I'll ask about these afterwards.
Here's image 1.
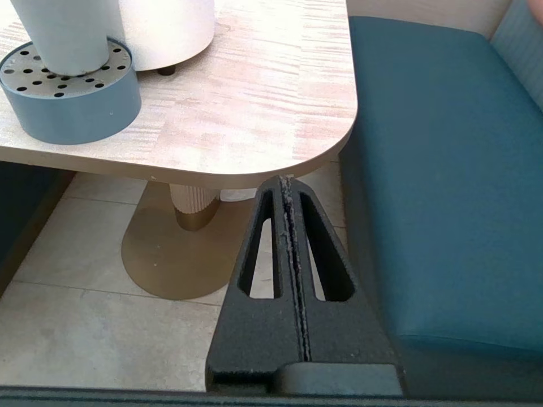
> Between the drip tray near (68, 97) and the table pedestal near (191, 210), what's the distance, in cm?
The drip tray near (68, 97) and the table pedestal near (191, 210) are 75.4 cm apart.
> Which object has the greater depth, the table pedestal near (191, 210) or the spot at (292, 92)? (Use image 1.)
For the table pedestal near (191, 210) versus the spot at (292, 92), the deeper object is the table pedestal near (191, 210).
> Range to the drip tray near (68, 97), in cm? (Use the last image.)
The drip tray near (68, 97) appears at a camera distance of 29.3 cm.
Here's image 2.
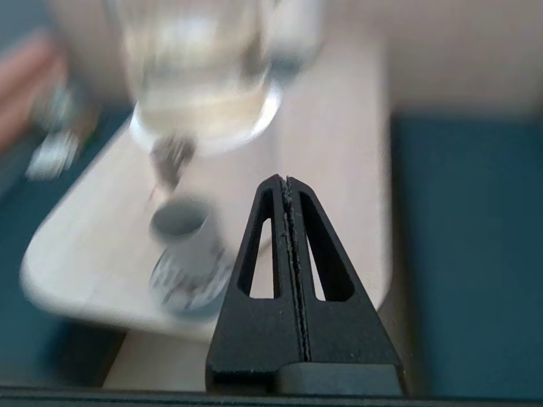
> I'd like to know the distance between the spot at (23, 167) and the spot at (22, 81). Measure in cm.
Taking depth into account, the spot at (23, 167) and the spot at (22, 81) are 30.2 cm apart.
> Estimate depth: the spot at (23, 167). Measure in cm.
Looking through the camera, the spot at (23, 167) is about 123.8 cm away.
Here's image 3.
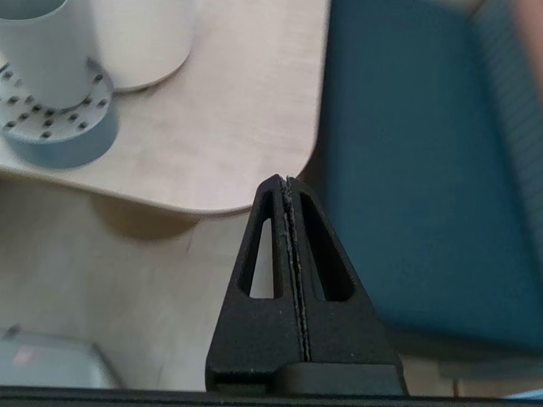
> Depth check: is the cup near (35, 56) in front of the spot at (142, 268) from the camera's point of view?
Yes
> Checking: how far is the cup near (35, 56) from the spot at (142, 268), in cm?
The distance separating the cup near (35, 56) and the spot at (142, 268) is roughly 78.5 cm.
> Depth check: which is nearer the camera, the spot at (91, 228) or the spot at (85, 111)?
For the spot at (91, 228) versus the spot at (85, 111), closer to the camera is the spot at (85, 111).
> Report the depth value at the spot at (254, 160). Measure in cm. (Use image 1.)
The camera is separated from the spot at (254, 160) by 31.6 cm.
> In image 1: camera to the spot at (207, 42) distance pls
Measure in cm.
The spot at (207, 42) sits 43.4 cm from the camera.
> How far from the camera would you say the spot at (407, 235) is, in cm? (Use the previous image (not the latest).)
The camera is separated from the spot at (407, 235) by 107.6 cm.
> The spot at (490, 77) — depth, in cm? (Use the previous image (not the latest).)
Along the camera's viewing axis, the spot at (490, 77) is 129.6 cm out.
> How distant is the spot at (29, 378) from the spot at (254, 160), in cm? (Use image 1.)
The Euclidean distance from the spot at (254, 160) to the spot at (29, 378) measures 85.6 cm.
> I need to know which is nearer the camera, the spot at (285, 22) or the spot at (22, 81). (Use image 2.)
Between the spot at (285, 22) and the spot at (22, 81), the one more in the foreground is the spot at (285, 22).
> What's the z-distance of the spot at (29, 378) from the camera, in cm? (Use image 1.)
Along the camera's viewing axis, the spot at (29, 378) is 79.9 cm out.
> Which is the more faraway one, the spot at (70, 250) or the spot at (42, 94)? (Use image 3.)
Of the spot at (70, 250) and the spot at (42, 94), the more remote from the camera is the spot at (70, 250).
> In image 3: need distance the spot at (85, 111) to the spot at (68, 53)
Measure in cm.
The straight-line distance between the spot at (85, 111) and the spot at (68, 53) is 6.0 cm.
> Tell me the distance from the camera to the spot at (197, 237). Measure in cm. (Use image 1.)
Looking through the camera, the spot at (197, 237) is about 106.9 cm away.
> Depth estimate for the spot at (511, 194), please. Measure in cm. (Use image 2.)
The scene depth at the spot at (511, 194) is 109.1 cm.
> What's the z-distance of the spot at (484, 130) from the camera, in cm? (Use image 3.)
The camera sees the spot at (484, 130) at a depth of 98.9 cm.
